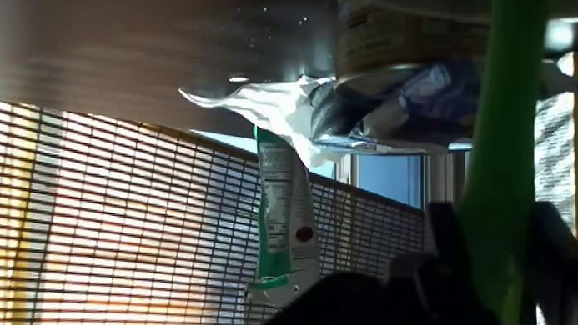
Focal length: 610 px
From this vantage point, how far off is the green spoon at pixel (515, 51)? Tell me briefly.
It's about 14.1 cm away.
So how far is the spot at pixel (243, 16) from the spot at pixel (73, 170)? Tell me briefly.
Approximately 95.0 cm.
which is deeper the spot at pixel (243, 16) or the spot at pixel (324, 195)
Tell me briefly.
That's the spot at pixel (324, 195).
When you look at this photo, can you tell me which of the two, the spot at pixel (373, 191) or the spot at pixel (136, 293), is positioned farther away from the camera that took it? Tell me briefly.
The spot at pixel (373, 191) is the farther one.
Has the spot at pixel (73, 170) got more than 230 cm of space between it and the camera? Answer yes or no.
No
